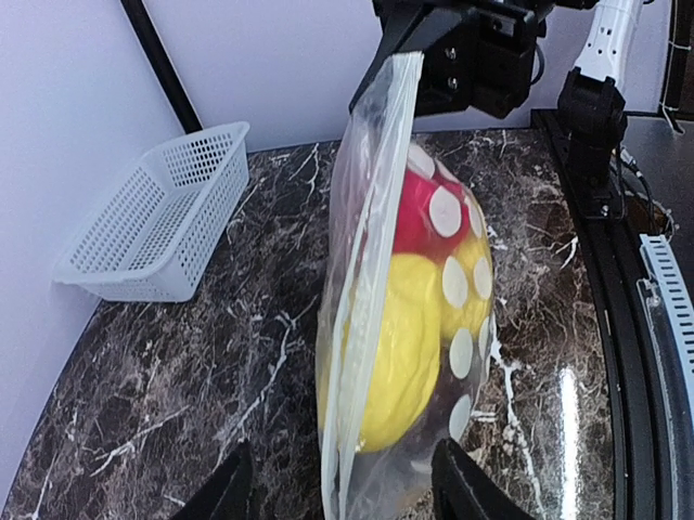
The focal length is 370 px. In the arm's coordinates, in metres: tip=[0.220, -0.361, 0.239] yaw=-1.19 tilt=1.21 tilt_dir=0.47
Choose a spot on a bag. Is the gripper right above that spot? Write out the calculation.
Bag: at (406, 320)
Where the gripper would land: (412, 518)
Error right in the image: about 0.019 m
Error up in the image: about 0.074 m
Image right, in the arm's axes = (cos(yaw), sin(yaw)) = (cos(-1.19), sin(-1.19)) = (0.372, -0.928)
Image up, in the arm's axes = (-sin(yaw), cos(yaw)) = (0.928, 0.372)
Move = error right * image right + error up * image up = 0.019 * (0.372, -0.928) + 0.074 * (0.928, 0.372) = (0.076, 0.010) m
Target = tip + move = (0.220, -0.361) + (0.076, 0.010) = (0.296, -0.351) m
Length of the move = sqrt(0.076^2 + 0.010^2) = 0.077 m
Lined up (within 0.02 m)? 0.077 >= 0.02, so no
